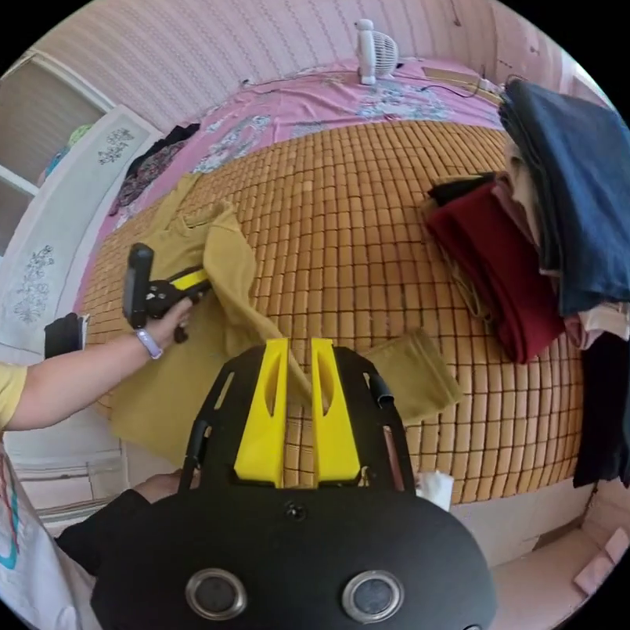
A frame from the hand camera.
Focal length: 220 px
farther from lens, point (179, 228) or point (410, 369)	point (179, 228)
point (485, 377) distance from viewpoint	243 millimetres
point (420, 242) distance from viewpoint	330 millimetres
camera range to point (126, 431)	374 millimetres
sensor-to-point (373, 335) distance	304 millimetres
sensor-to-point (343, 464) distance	56 millimetres
